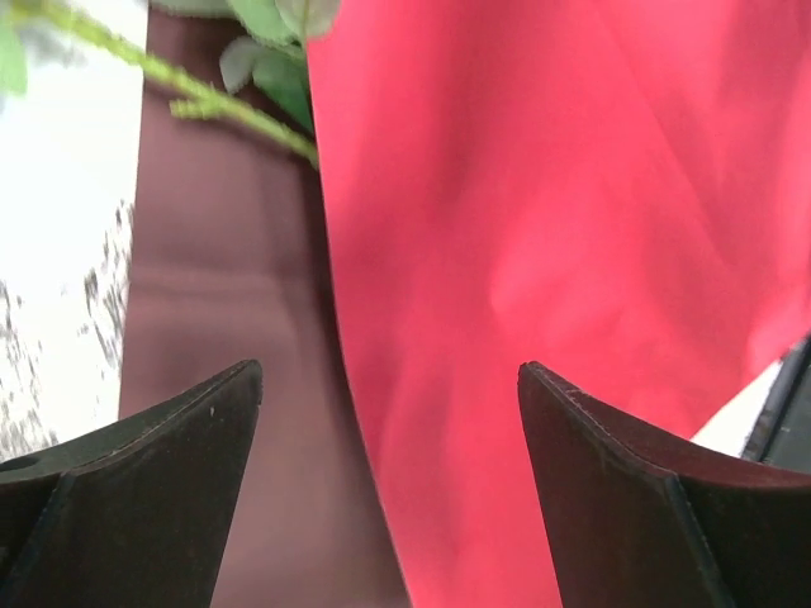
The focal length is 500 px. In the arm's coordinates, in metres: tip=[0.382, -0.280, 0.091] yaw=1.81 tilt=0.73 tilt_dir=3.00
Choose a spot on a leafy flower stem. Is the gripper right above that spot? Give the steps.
Leafy flower stem: pixel (69, 19)
Spot straight below the gripper: (358, 340)
Error right in the picture ≈ -0.082 m
Error up in the picture ≈ 0.100 m
Picture right, in the arm's axes = (cos(yaw), sin(yaw)) = (cos(1.81), sin(1.81)) = (-0.237, 0.972)
Picture up, in the arm's axes = (-sin(yaw), cos(yaw)) = (-0.972, -0.237)
Move = error right × picture right + error up × picture up = -0.082 × (-0.237, 0.972) + 0.100 × (-0.972, -0.237) = (-0.078, -0.103) m
Target = tip + move = (0.382, -0.280) + (-0.078, -0.103) = (0.304, -0.383) m
Distance to move = √((-0.078)² + (-0.103)²) = 0.129 m
Lined up (within 0.02 m)? 0.129 ≥ 0.02, so no
